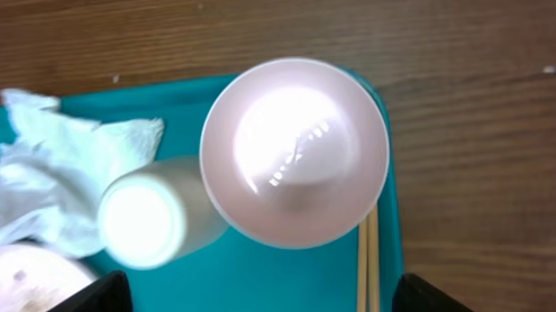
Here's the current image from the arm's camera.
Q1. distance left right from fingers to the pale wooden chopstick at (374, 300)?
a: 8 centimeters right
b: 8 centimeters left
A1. a

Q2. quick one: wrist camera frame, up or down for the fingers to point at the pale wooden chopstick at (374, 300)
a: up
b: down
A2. b

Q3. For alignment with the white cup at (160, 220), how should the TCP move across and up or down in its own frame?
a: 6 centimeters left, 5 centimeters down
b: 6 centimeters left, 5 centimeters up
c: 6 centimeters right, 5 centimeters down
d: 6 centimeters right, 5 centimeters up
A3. a

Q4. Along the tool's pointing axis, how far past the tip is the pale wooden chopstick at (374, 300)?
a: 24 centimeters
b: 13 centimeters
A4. b

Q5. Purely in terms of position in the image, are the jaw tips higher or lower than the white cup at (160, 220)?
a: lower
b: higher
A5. a

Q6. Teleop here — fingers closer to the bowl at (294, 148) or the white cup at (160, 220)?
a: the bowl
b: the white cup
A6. b

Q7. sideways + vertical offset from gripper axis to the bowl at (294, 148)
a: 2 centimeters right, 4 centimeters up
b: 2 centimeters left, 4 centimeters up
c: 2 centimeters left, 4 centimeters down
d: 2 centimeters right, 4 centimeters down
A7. d

